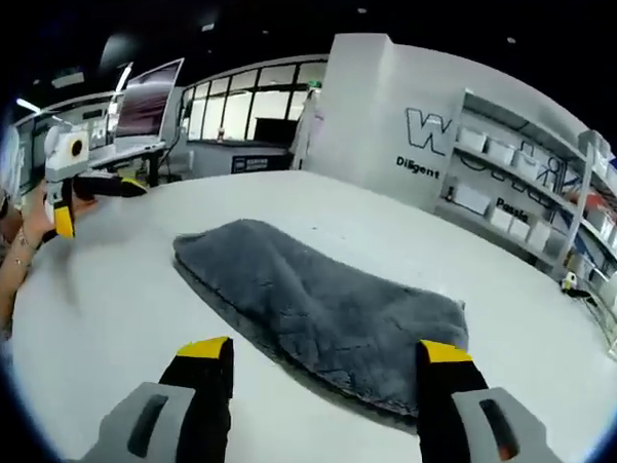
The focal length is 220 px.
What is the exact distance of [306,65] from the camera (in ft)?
9.808

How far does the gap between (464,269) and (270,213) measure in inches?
18.21

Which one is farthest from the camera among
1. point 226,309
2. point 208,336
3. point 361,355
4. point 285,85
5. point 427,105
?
point 285,85

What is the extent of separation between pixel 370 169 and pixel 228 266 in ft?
8.268

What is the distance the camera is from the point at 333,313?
18.1 centimetres

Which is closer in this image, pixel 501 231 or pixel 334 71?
pixel 501 231

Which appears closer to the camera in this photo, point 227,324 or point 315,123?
point 227,324

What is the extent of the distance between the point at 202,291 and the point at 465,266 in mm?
530

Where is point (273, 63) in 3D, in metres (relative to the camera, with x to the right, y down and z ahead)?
(-0.717, -3.282, 3.247)

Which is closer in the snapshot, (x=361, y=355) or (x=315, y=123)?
(x=361, y=355)

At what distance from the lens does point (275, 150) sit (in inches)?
96.52

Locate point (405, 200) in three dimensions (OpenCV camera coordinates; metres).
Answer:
(1.139, -0.378, 2.384)

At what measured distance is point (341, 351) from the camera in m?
0.142

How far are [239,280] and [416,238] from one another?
45.9cm

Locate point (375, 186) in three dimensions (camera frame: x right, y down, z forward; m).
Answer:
(0.805, -0.557, 2.518)

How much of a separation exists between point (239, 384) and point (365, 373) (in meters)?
0.099

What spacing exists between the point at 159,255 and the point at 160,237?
0.179 feet

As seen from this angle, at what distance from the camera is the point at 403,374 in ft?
0.440

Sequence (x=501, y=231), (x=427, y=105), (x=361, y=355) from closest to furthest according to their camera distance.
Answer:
(x=361, y=355)
(x=501, y=231)
(x=427, y=105)

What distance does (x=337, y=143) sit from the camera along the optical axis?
2.467 m

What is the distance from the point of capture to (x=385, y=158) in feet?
7.753

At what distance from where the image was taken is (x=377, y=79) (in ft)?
6.511

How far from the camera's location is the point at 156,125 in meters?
0.411
